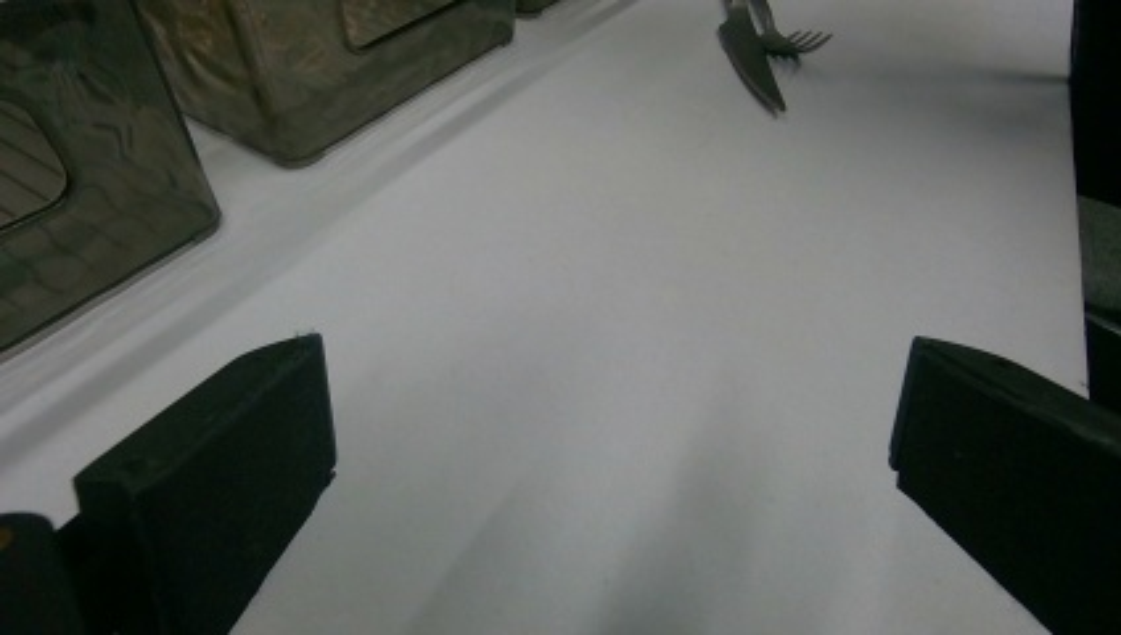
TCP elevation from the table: 0.044 metres.
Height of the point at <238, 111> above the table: 0.019 metres.
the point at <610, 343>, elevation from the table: 0.000 metres.
